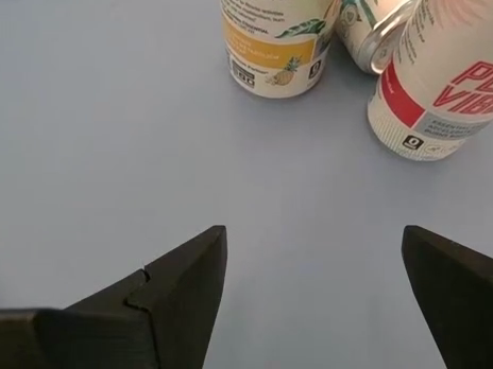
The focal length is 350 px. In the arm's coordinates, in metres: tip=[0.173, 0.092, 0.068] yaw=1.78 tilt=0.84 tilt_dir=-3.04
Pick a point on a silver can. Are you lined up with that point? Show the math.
Silver can: pixel (376, 10)
Spot straight below the gripper: (290, 283)
Error right in the image ≈ 0.037 m
Error up in the image ≈ 0.119 m
Image right, in the arm's axes = (cos(yaw), sin(yaw)) = (cos(1.78), sin(1.78)) = (-0.208, 0.978)
Image up, in the arm's axes = (-sin(yaw), cos(yaw)) = (-0.978, -0.208)
Move = error right × image right + error up × image up = 0.037 × (-0.208, 0.978) + 0.119 × (-0.978, -0.208) = (-0.124, 0.011) m
New position = tip + move = (0.173, 0.092) + (-0.124, 0.011) = (0.049, 0.103) m
Length of the move = √((-0.124)² + 0.011²) = 0.124 m
Lined up (within 0.02 m)? 0.124 ≥ 0.02, so no
